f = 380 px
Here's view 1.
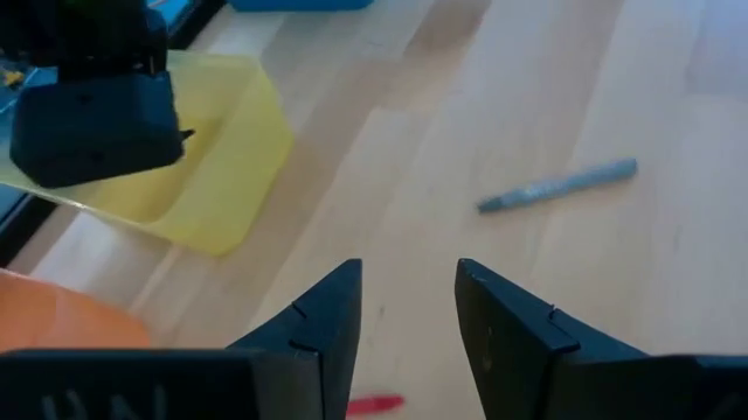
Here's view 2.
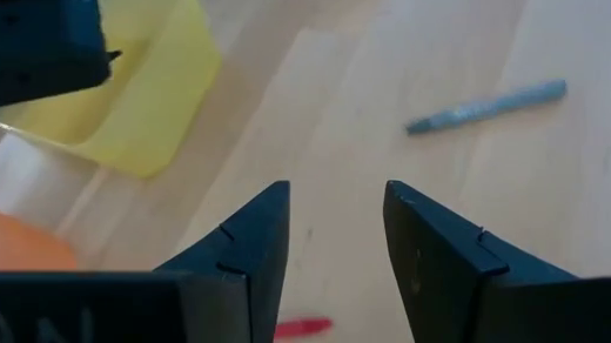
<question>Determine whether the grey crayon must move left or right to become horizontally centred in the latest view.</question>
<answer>Left.</answer>
